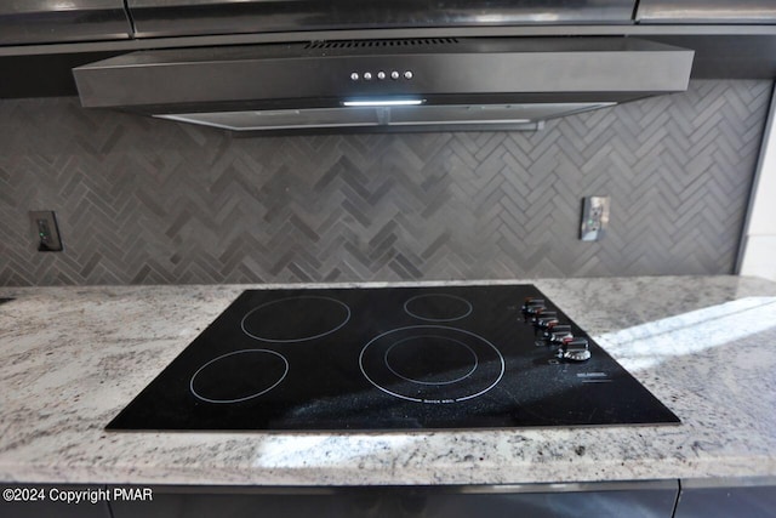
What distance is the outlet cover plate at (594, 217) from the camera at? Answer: 107.9cm
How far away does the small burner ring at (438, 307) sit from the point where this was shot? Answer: 98.6cm
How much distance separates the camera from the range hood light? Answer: 72.9cm
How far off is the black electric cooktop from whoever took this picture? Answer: 79.0cm
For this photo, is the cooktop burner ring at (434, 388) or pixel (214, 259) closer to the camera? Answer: the cooktop burner ring at (434, 388)
